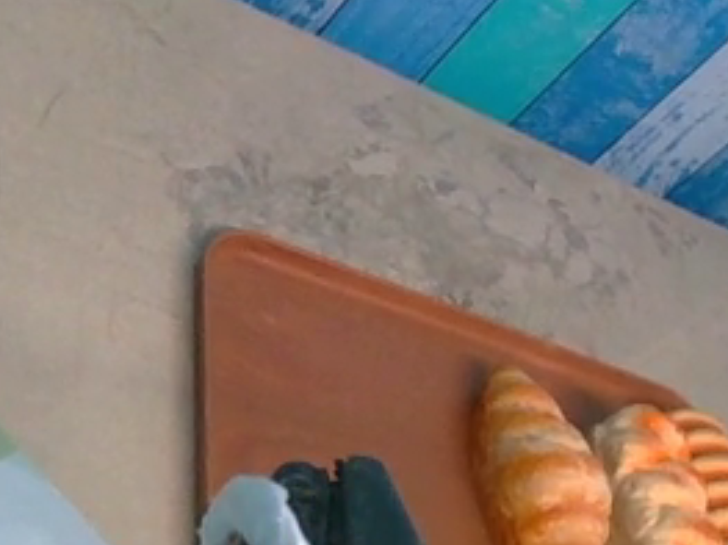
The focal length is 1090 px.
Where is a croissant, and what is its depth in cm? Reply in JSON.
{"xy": [541, 479], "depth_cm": 51.7}
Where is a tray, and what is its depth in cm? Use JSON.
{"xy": [330, 363], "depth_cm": 54.0}
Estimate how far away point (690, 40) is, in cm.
82.8
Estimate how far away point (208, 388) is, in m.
0.477
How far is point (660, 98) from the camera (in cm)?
86.7
